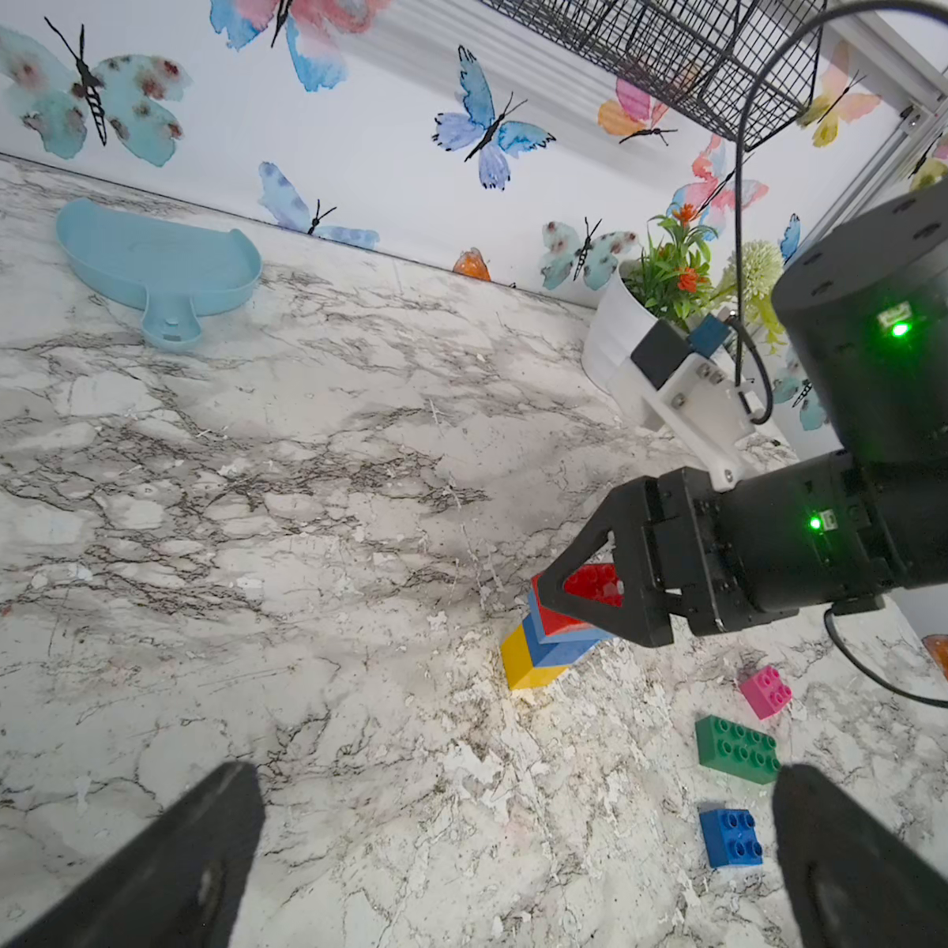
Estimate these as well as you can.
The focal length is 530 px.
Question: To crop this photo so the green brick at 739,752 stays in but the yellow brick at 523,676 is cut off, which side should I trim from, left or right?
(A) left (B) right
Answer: A

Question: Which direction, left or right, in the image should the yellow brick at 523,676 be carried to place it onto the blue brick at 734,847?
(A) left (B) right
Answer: B

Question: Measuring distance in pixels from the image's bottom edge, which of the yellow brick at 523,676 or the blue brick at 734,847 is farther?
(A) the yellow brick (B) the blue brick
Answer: A

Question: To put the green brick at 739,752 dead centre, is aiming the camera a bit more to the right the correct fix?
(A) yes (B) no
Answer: A

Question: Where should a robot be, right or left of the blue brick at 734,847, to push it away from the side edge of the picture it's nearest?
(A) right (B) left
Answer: A

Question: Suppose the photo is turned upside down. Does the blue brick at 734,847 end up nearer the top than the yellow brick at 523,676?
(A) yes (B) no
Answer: A

